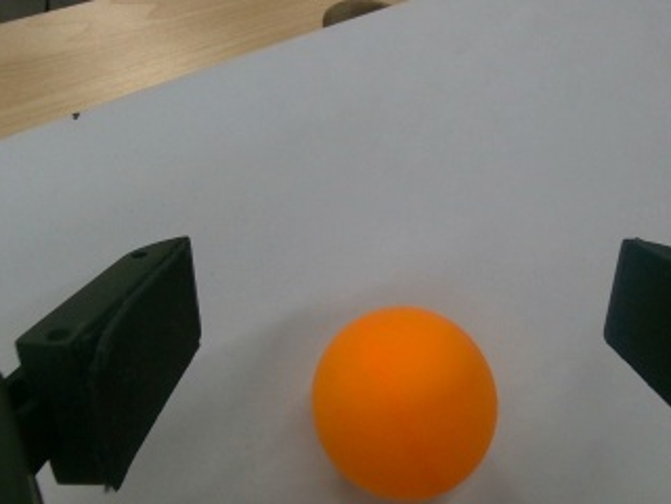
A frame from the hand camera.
Let me know the depth of the orange ball near x=405, y=402.
~8.6 centimeters
the surface at x=227, y=139 further from lens than the surface at x=107, y=318
(yes/no)
yes
Ranking the surface at x=11, y=208 and the surface at x=30, y=423 by distance from the camera, which comes out farther?
the surface at x=11, y=208
Let me know the depth of the surface at x=558, y=223.
~15.3 centimeters
What's the distance from my viewpoint to the surface at x=55, y=19?
~22.7 centimeters
Say the depth of the surface at x=565, y=418.
~11.9 centimeters
If I drew a straight line from the orange ball near x=405, y=402 to the surface at x=558, y=223, how long would it be?
~10.0 centimeters
need distance the surface at x=107, y=318 to the surface at x=30, y=423
~1.6 centimeters
